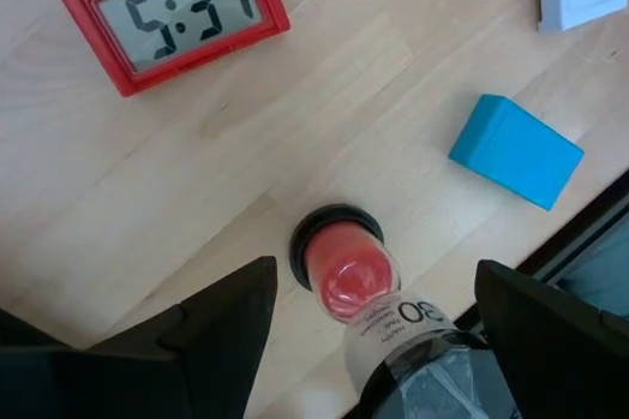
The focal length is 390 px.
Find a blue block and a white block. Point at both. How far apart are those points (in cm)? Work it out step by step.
Blue block: at (509, 148), depth ≈ 18.1 cm
White block: at (573, 5), depth ≈ 16.5 cm
Difference across the image ≈ 6.2 cm
Depth difference = 18.1 - 16.5 = 1.6 cm
Total distance = √(difference across the image² + depth difference²) = √(6.2² + 1.6²) = 6.4 cm
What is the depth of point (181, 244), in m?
0.17
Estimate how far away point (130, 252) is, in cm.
16.1
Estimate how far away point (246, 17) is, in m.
0.13
